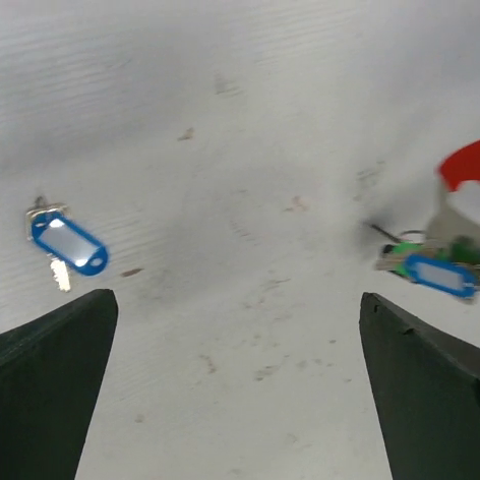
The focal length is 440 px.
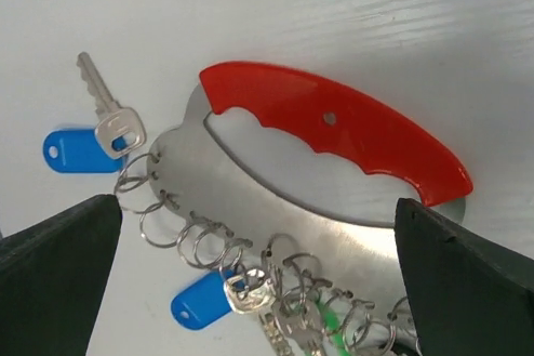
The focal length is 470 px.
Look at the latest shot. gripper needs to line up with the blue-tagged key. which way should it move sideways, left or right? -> left
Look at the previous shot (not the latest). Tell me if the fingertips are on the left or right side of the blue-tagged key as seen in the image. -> left
